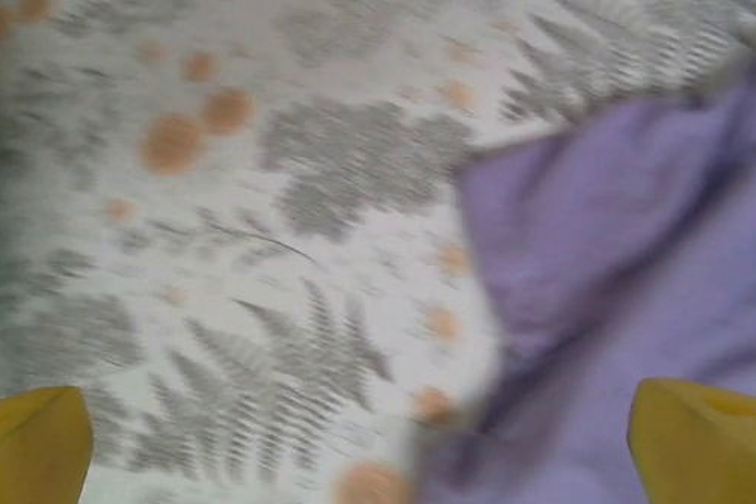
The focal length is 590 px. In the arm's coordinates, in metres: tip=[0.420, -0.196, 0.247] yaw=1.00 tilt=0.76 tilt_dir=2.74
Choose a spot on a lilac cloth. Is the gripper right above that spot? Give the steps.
Lilac cloth: at (648, 242)
Spot straight below the gripper: (426, 380)
Error right in the picture ≈ 0.119 m
Error up in the picture ≈ 0.067 m
Picture right, in the arm's axes = (cos(yaw), sin(yaw)) = (cos(1.00), sin(1.00)) = (0.540, 0.841)
Picture up, in the arm's axes = (-sin(yaw), cos(yaw)) = (-0.841, 0.540)
Move = error right · picture right + error up · picture up = 0.119 · (0.540, 0.841) + 0.067 · (-0.841, 0.540) = (0.008, 0.136) m
Goal = tip + move = (0.420, -0.196) + (0.008, 0.136) = (0.428, -0.060) m
Distance to move = √(0.008² + 0.136²) = 0.136 m
Lined up (within 0.02 m)? 0.136 ≥ 0.02, so no
